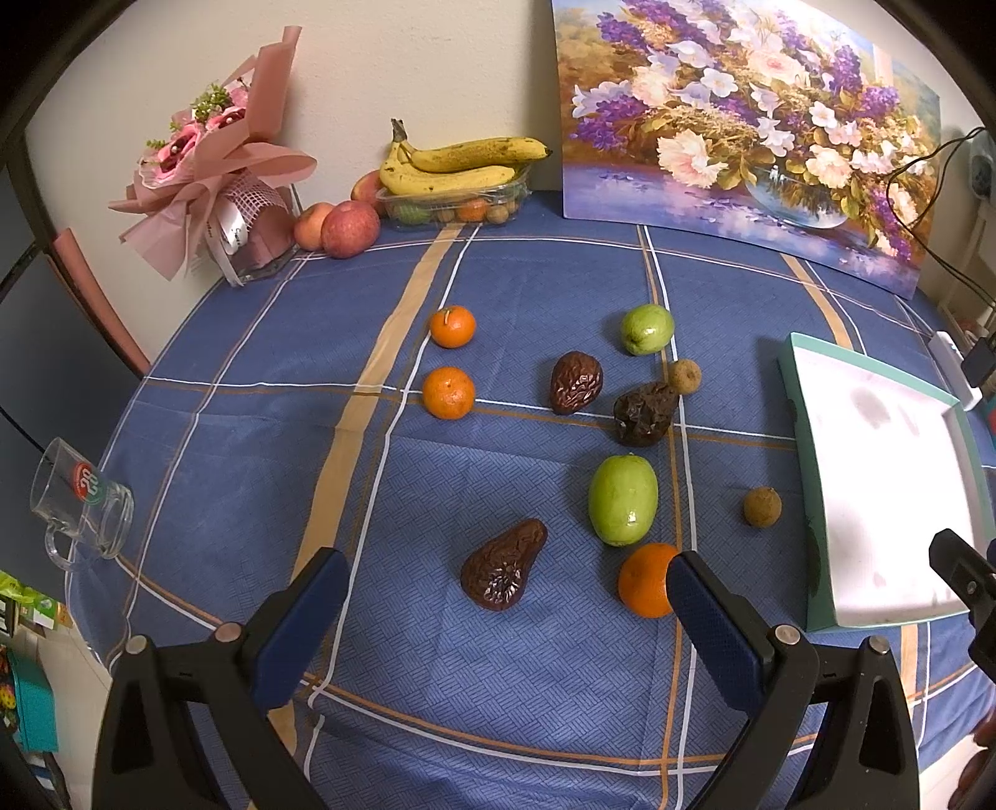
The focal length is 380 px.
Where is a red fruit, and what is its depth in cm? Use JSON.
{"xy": [350, 226], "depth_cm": 37.4}
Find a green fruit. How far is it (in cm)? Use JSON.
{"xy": [624, 485], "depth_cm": 18.8}
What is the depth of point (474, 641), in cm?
18.3
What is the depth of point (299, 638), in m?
0.07
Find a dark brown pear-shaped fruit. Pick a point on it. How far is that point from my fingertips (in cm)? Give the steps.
Where the fingertips would meet: pixel (502, 537), depth ≈ 13.1 cm
Dark brown pear-shaped fruit: pixel (496, 572), depth ≈ 17.7 cm
Forward = object depth - fingertip depth = 17.7 - 13.1 = 4.6 cm
Right of the fingertips ≈ -0.3 cm
Down from the fingertips ≈ 3.0 cm
Total distance = sqrt(forward^2 + right^2 + down^2) = sqrt(4.6^2 + (-0.3)^2 + 3.0^2) = 5.5 cm
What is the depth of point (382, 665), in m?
0.18
